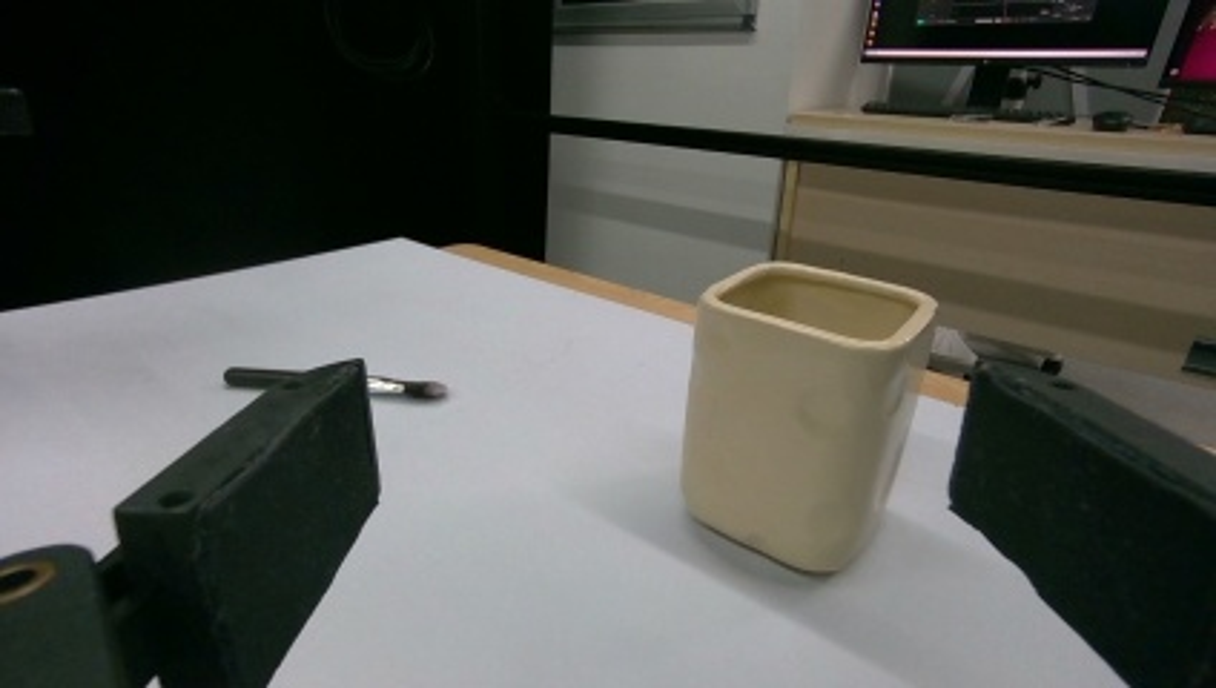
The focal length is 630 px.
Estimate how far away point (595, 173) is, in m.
1.812
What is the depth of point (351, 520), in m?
0.085
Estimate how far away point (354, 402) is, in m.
0.086
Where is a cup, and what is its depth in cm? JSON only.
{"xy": [801, 414], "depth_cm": 22.6}
